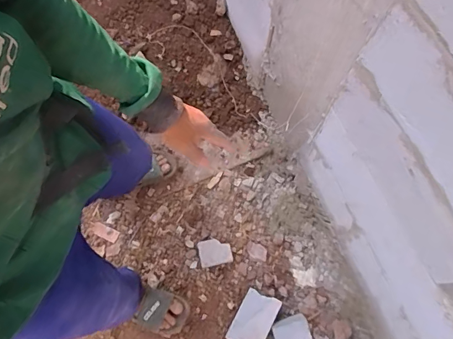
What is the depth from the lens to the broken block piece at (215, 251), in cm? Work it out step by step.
Opposite edges: (198, 256), (231, 249)
True span across the view ≈ 10.8 cm
Span in the image = sqrt((231 - 198)^2 + (256 - 249)^2) = 34 px
Focal length ≈ 410 px
Distance from the camera = focal length * true span / span in the image = 410 * 10.8 / 34 = 130.2 cm
